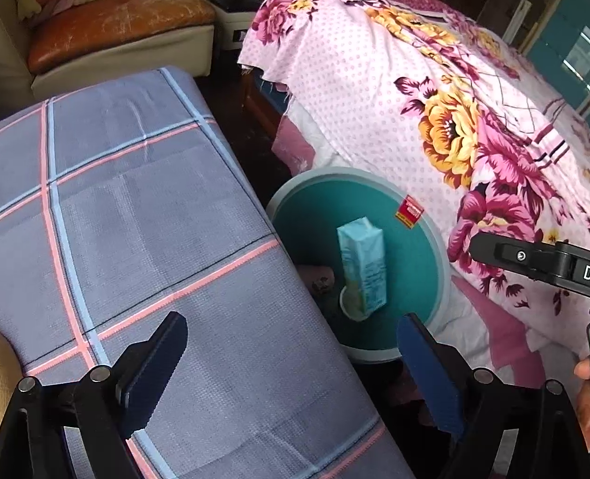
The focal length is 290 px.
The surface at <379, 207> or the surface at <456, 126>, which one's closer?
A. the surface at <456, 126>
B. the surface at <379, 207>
A
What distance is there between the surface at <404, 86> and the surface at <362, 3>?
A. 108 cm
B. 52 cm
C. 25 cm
C
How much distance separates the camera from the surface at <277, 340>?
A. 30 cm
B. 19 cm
B
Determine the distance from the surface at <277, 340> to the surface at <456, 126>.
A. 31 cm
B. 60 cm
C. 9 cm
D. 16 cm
A
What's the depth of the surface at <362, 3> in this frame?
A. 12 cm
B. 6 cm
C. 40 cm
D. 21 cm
C
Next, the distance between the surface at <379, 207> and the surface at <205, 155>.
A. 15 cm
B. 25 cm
B
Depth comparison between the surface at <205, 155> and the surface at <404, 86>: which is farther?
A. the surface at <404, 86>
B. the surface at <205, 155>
A
